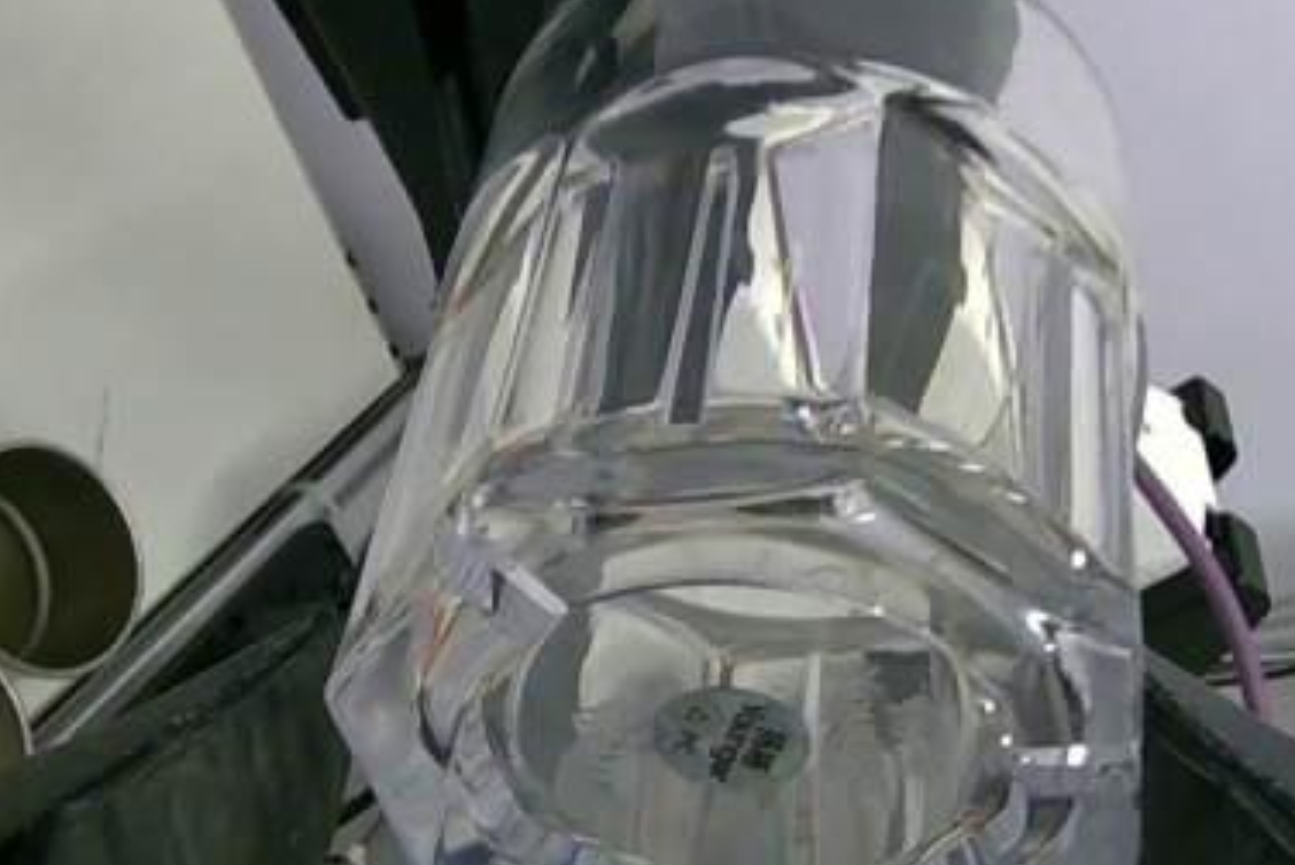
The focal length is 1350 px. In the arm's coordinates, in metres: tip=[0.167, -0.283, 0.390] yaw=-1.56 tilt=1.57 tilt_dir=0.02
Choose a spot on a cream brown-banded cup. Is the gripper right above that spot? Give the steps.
Cream brown-banded cup: at (12, 549)
Going straight down, the gripper lands: left of the picture
Offset right in the picture ≈ 0.128 m
Offset up in the picture ≈ 0.201 m
Picture right, in the arm's axes = (cos(yaw), sin(yaw)) = (cos(-1.56), sin(-1.56)) = (0.011, -1.000)
Picture up, in the arm's axes = (-sin(yaw), cos(yaw)) = (1.000, 0.011)
Move = offset right × picture right + offset up × picture up = 0.128 × (0.011, -1.000) + 0.201 × (1.000, 0.011) = (0.202, -0.126) m
New position = tip + move = (0.167, -0.283) + (0.202, -0.126) = (0.369, -0.409) m
Length of the move = √(0.202² + (-0.126)²) = 0.238 m
Lined up (within 0.02 m)? 0.238 ≥ 0.02, so no
